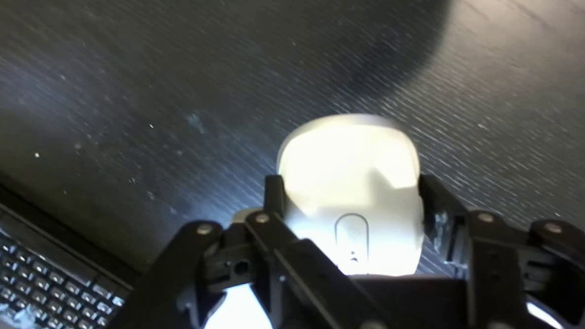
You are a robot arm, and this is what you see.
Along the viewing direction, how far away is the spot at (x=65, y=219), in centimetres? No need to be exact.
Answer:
38
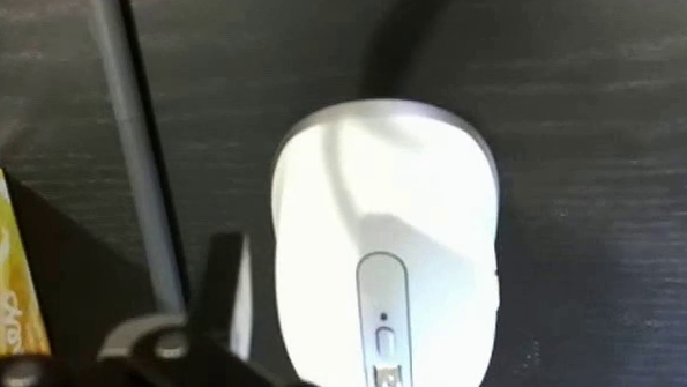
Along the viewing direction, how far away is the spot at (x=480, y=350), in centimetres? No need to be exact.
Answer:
23
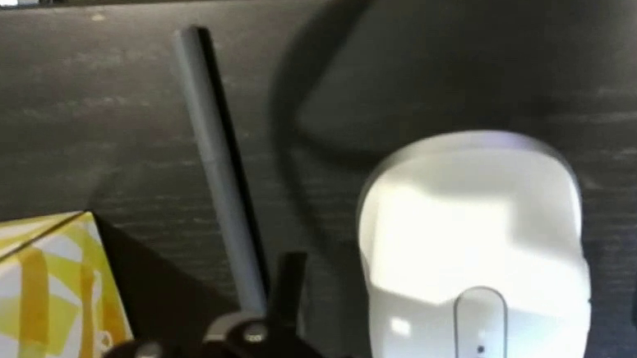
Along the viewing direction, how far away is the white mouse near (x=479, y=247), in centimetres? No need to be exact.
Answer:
14
